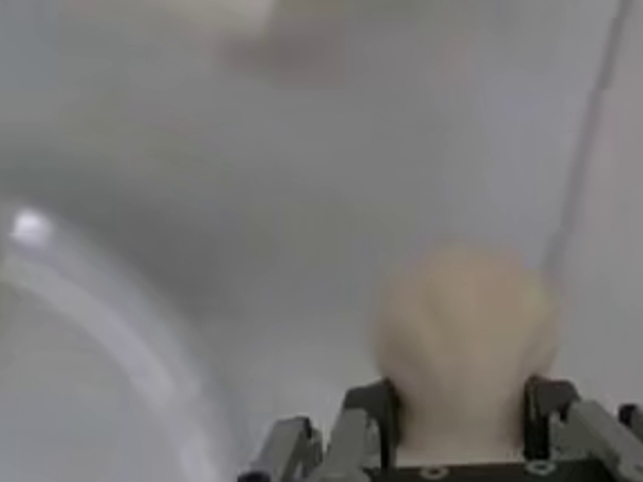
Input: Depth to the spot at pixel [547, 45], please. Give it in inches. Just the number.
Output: 20.3
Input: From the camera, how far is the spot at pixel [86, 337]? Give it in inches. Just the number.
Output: 16.2
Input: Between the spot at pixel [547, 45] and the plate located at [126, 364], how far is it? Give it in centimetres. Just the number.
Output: 35.2
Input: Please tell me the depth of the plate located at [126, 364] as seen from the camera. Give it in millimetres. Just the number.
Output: 419
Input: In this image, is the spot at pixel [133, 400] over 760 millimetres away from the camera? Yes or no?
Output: no
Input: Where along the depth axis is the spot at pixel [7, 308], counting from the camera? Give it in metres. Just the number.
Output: 0.398
